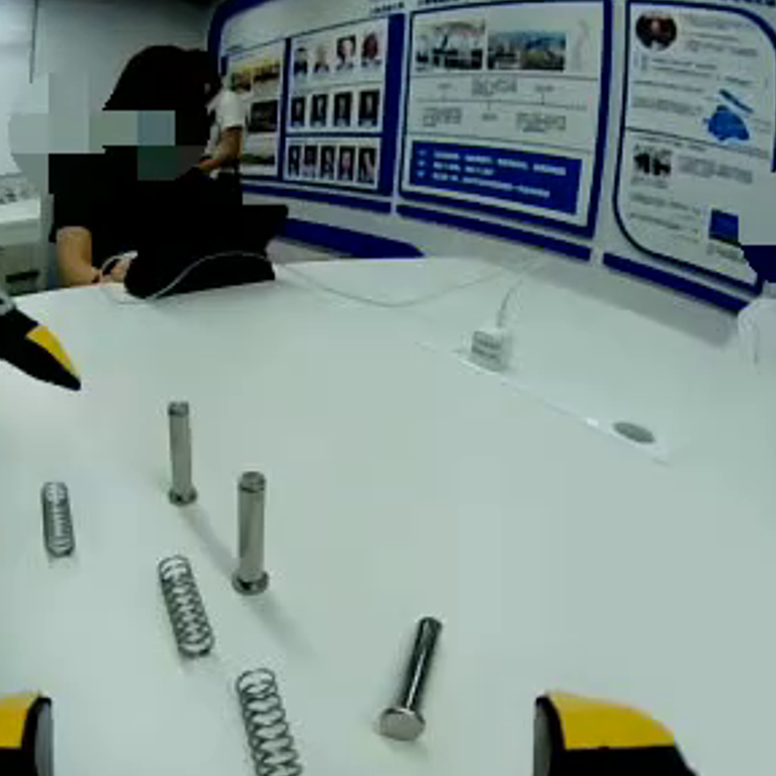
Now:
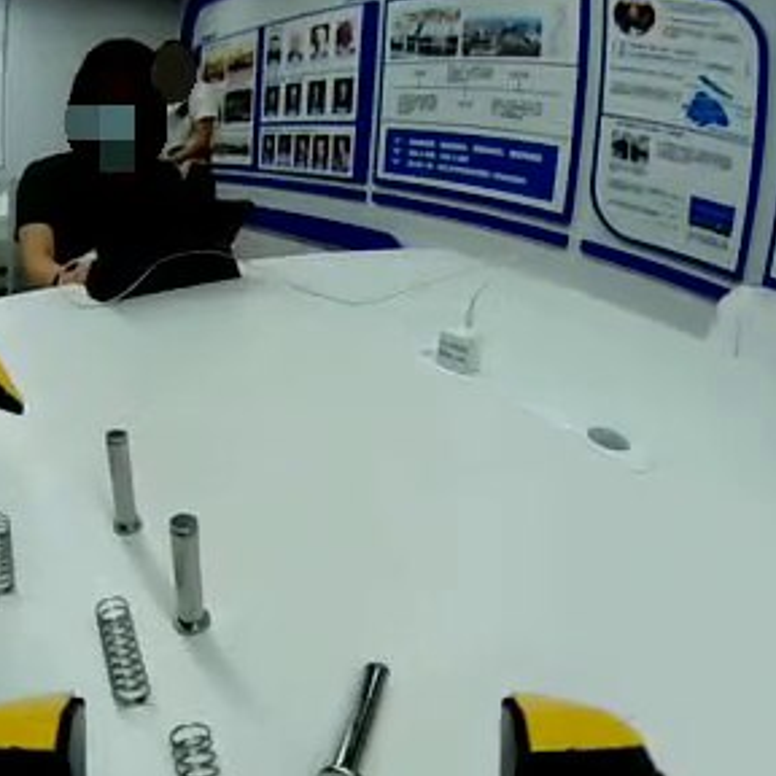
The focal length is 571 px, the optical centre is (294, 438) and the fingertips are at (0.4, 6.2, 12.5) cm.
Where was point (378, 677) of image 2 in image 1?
[432, 631]
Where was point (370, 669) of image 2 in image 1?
[424, 623]
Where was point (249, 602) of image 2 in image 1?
[305, 565]
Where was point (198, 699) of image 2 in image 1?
[261, 650]
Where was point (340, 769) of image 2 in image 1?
[403, 710]
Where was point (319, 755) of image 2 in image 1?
[379, 700]
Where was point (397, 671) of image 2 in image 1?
[447, 628]
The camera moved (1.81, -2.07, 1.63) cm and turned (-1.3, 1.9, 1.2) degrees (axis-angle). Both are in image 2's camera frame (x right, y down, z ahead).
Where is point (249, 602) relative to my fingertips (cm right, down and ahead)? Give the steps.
In image 1: (305, 565)
Lens distortion: small
Corrected for the turn = (305, 565) rotated by (1.3, -1.9, -1.2) degrees = (289, 551)
Disparity in y = 551 − 602 = -51 px
Pixels from centre = 551 − 438 = 113 px
Depth = (focal length × move down − pixels from centre × move ahead) ÷ disparity = (571 × (-2.07) − 113 × 1.63) ÷ (-51) = (-1181.97 − 184.19) ÷ (-51) = -1366.16 ÷ (-51) = 26.8 cm
Right of the camera ≈ -2.2 cm
Down from the camera ≈ 7.9 cm
Offset = (right, down, depth) − fingertips = (-2.2, 7.9, 26.8) − (0.4, 6.2, 12.5) = (-2.6, 1.7, 14.3) cm
Would closing now pinch that exact spot? no
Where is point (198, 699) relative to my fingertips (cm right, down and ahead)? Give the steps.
In image 1: (261, 650)
Lens distortion: too large to triangulate
Depth by eye ≈ 20.6 cm
Right of the camera ≈ -3.8 cm
Down from the camera ≈ 10.3 cm
Offset = (right, down, depth) − fingertips = (-3.8, 10.3, 20.6) − (0.4, 6.2, 12.5) = (-4.2, 4.1, 8.1) cm
Would closing now pinch that exact spot? no
